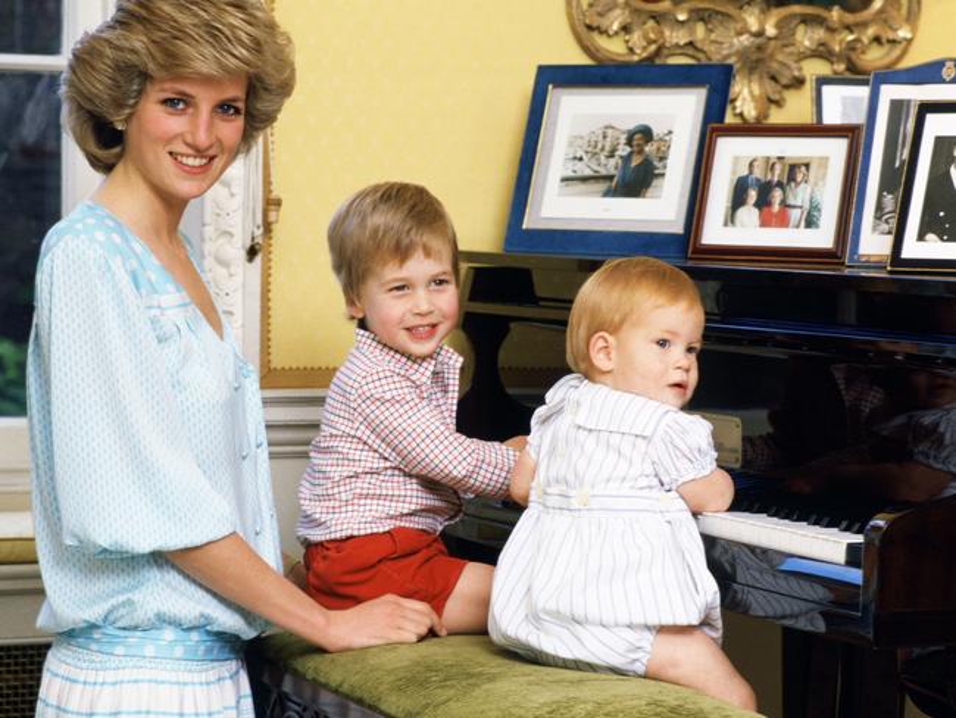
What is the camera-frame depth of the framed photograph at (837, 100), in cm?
345.3
